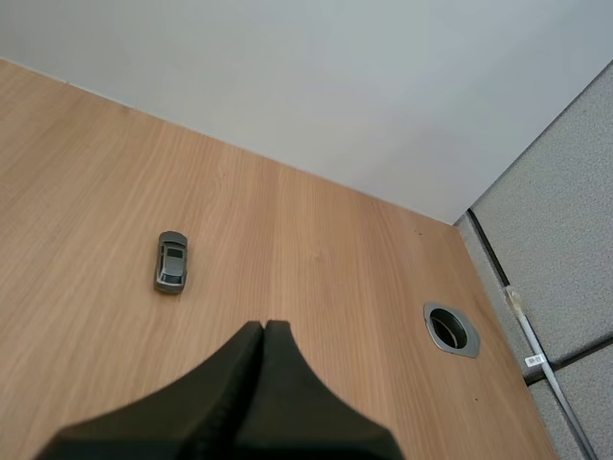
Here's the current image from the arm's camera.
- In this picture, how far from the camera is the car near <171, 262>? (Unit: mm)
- 328 millimeters
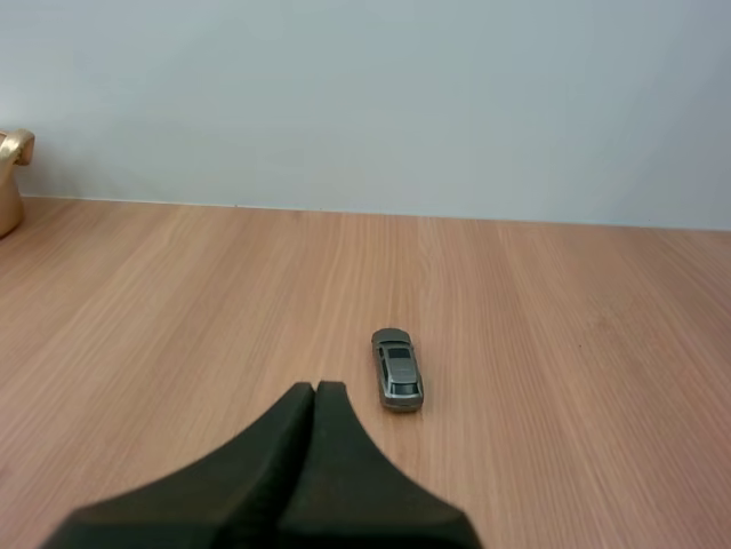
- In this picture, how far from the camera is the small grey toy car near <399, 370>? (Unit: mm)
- 271 millimeters
